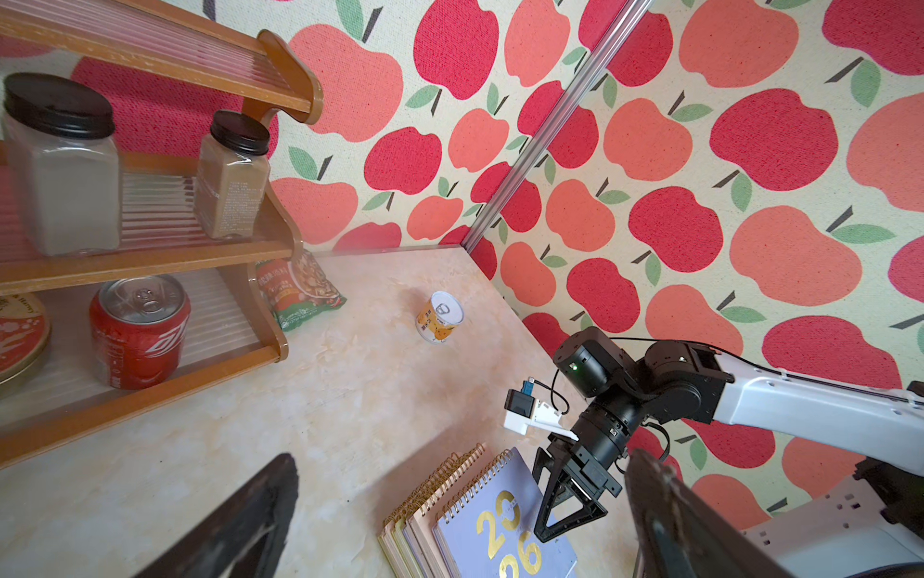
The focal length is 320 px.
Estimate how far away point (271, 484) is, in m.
0.082
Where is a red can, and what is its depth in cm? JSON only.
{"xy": [139, 309], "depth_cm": 27.1}
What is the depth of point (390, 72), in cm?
48.6
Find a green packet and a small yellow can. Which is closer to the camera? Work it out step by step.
Green packet: at (300, 294), depth ≈ 48.5 cm
Small yellow can: at (441, 316), depth ≈ 58.6 cm
Compare the depths: 48.5 < 58.6
Answer: green packet
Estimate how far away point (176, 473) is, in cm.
30.7
